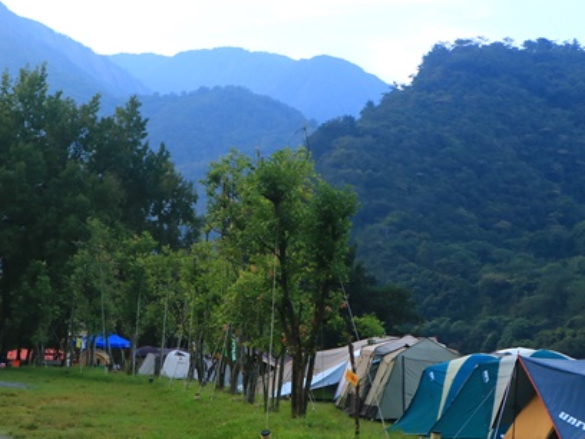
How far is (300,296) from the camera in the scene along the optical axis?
20554 millimetres

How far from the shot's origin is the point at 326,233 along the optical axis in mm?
18221

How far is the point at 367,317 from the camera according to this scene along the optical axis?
3738 centimetres

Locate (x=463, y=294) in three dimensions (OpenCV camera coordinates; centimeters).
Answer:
(1088, 486, 7138)

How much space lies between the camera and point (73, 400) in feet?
86.5

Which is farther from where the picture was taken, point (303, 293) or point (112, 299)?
point (112, 299)

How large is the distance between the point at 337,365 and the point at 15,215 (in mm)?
23279

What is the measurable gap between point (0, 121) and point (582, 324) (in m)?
32.7

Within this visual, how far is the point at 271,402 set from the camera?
22.9 meters

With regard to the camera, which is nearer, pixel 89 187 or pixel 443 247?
pixel 89 187

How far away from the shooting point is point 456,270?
75090 mm

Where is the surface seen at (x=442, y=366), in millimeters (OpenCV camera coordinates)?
(2680, 2659, 20017)

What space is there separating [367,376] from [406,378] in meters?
1.70

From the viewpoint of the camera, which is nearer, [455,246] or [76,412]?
[76,412]

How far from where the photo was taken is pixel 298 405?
754 inches

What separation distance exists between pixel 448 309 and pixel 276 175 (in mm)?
53262

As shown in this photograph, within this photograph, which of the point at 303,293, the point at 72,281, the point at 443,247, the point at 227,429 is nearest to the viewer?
the point at 227,429

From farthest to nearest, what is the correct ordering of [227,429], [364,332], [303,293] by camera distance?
[364,332] > [303,293] > [227,429]

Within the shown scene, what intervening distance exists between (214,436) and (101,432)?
1.99 meters

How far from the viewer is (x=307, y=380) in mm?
20803

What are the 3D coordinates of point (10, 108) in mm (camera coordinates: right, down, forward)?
(-13495, -5334, 51711)

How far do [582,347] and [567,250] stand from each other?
81.4 ft

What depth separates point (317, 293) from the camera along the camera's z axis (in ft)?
64.4
